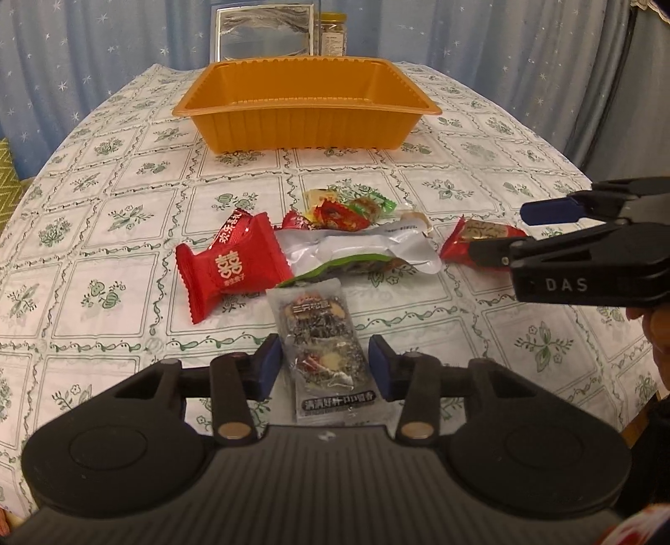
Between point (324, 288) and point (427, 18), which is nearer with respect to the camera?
point (324, 288)

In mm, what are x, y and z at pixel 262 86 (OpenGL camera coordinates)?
(-93, 261, -398)

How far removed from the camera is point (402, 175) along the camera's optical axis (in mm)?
295

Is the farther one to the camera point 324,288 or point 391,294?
point 391,294

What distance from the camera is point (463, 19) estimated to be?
67.2 cm

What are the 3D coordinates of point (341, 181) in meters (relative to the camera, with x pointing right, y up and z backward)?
(0.014, 0.077, -0.281)

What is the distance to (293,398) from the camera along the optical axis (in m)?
0.134

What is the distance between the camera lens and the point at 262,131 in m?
0.288

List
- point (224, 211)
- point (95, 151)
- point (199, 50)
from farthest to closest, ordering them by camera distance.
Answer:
point (199, 50) → point (95, 151) → point (224, 211)

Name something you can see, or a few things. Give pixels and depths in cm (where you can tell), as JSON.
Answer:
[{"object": "table", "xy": [104, 234], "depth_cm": 22.2}, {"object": "blue curtain", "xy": [502, 50], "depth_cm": 69.6}, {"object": "jar", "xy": [332, 33], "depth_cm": 51.8}, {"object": "pouch", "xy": [481, 234]}]

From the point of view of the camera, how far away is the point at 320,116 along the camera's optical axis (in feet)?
0.909

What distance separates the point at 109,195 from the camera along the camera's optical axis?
0.854 feet

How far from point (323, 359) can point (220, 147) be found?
25.8 cm

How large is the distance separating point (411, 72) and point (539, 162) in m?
0.419

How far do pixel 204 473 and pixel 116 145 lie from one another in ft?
1.450

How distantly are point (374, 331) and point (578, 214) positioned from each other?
0.160 meters

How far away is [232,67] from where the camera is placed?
0.372 m

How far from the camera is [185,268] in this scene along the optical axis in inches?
6.54
